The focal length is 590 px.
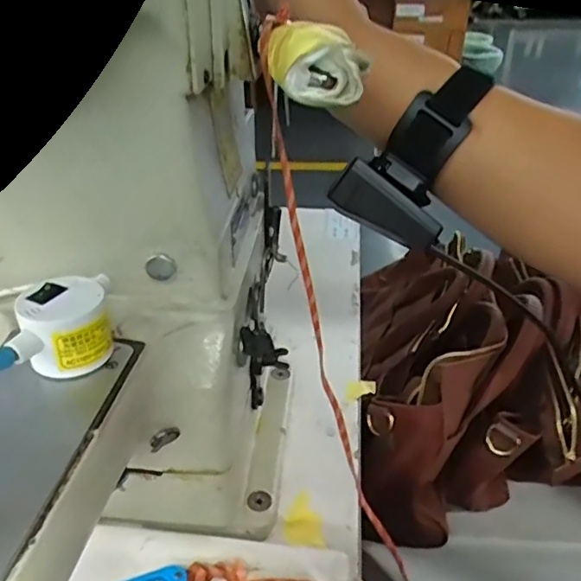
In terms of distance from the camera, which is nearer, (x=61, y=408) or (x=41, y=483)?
(x=41, y=483)

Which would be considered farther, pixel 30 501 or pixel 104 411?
pixel 104 411

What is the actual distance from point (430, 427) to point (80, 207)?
332 mm

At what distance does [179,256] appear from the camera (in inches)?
11.28

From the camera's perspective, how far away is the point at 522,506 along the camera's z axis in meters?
0.63

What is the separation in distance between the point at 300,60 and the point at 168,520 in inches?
10.58

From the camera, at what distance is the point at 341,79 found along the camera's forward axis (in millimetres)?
239

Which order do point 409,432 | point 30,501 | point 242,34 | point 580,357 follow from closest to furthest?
point 30,501, point 242,34, point 409,432, point 580,357

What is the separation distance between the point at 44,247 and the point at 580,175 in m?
0.27

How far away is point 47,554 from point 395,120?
10.97 inches

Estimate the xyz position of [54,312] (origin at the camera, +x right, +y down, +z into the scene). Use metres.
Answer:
(-0.097, 0.009, 0.243)

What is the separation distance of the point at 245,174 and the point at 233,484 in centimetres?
18.7

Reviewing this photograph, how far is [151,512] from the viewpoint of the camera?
0.35 metres

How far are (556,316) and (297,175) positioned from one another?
12.13 inches

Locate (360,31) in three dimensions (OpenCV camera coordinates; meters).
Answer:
(0.041, -0.151, 0.346)

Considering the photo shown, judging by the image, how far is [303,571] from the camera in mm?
321

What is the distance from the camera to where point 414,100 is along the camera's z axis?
0.34 metres

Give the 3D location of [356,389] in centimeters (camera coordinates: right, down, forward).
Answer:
(5.3, 8.0, 47.8)

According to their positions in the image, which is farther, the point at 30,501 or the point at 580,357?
the point at 580,357

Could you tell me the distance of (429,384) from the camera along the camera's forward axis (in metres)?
0.50

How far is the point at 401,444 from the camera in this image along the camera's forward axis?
498 millimetres

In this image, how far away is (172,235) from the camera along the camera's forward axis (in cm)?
28.2

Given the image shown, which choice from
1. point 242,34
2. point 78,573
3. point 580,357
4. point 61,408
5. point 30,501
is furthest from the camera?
point 580,357
